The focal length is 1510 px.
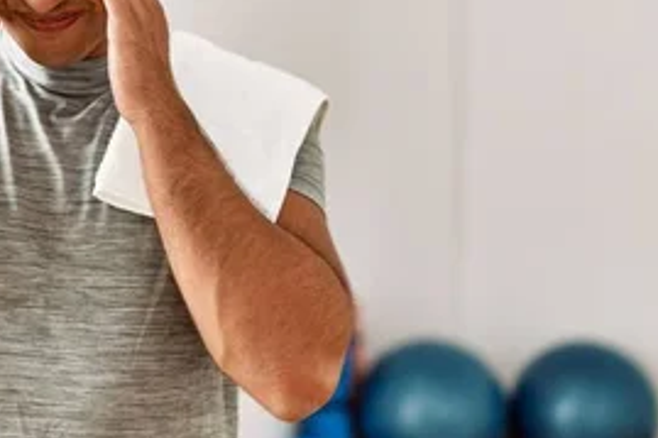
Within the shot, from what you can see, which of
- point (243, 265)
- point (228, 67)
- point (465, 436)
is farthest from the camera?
point (465, 436)

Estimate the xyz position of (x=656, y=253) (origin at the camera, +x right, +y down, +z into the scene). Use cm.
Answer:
(99, 10, 467)

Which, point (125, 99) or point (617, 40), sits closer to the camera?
point (125, 99)

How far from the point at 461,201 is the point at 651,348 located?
0.74 metres

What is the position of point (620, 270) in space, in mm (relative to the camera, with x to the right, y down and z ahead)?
(893, 157, 4715)

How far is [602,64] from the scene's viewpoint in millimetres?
4660

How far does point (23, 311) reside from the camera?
3.73 feet

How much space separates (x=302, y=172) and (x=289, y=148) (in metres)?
0.02

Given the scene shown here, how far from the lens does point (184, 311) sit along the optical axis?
3.82 ft

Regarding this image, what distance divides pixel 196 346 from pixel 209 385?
0.04 metres

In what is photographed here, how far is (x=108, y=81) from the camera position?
122cm

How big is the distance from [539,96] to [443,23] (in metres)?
0.38

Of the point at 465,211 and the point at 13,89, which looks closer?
the point at 13,89

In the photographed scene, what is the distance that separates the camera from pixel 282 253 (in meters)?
1.14

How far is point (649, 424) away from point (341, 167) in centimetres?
117

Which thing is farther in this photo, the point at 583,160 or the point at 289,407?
the point at 583,160

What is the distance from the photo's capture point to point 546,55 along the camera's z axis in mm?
4716

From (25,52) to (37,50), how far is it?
0.02 meters

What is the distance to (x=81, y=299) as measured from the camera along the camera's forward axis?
1142mm

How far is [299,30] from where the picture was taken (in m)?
4.25

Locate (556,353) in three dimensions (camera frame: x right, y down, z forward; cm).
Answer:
(67, 40, 453)

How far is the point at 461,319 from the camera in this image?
491 centimetres

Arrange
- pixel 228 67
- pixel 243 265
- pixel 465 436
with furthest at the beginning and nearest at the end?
1. pixel 465 436
2. pixel 228 67
3. pixel 243 265
